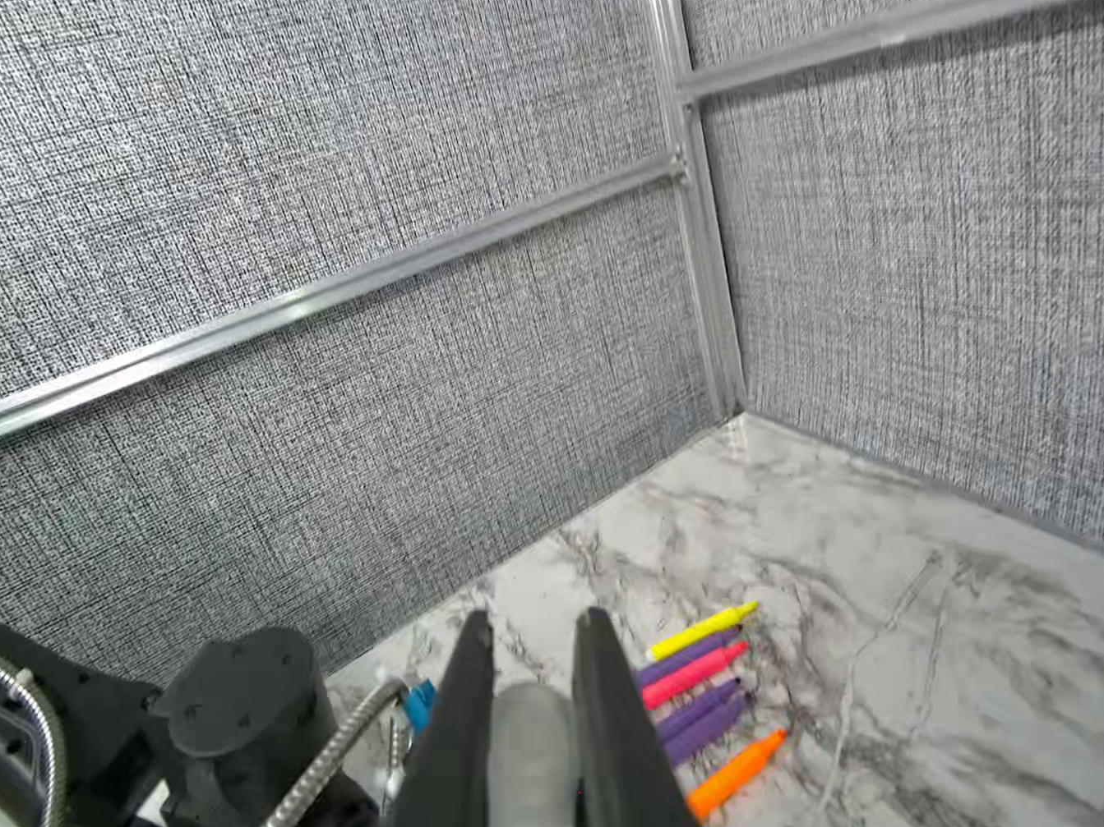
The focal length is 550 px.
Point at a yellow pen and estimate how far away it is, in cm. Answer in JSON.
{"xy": [725, 621], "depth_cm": 53.7}
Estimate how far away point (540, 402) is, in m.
0.787
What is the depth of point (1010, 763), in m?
0.385
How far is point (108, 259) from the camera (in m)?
0.543
